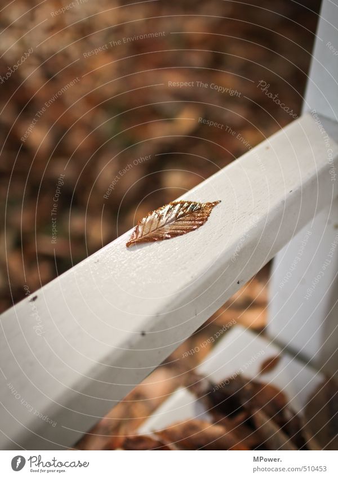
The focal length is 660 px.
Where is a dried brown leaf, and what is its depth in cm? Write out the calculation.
Pixel: (171, 221)
Edge pixels: (126, 244), (219, 201)
Size in the image = sqrt((219 - 126)^2 + (244 - 201)^2) = 102 px
True size ≈ 6.3 cm
Depth = focal length * true size / size in the image = 660 * 6.3 / 102 = 40.8 cm
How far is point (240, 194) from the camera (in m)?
0.414
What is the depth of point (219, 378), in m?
0.571
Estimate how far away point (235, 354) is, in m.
0.588
